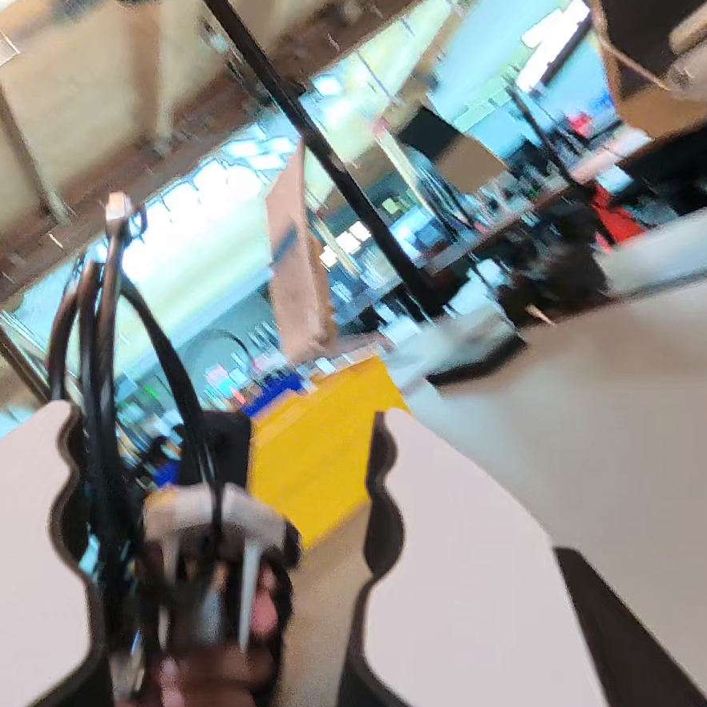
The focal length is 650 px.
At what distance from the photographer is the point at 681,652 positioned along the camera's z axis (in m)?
0.220

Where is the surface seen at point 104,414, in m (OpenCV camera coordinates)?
(-0.070, 0.018, 0.167)

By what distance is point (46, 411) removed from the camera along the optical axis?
11.1 centimetres

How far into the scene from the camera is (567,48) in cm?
229.2

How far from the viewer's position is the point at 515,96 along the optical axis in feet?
7.872

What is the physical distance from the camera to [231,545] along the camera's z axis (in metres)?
0.246

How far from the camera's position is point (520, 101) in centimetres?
239.2

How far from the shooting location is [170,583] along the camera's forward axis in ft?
0.752

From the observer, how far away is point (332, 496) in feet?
1.812

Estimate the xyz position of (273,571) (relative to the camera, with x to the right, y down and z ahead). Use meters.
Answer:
(-0.040, 0.104, 0.287)

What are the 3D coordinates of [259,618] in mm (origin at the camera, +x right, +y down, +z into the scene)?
(-44, 120, 272)

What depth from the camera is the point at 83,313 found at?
0.177 m
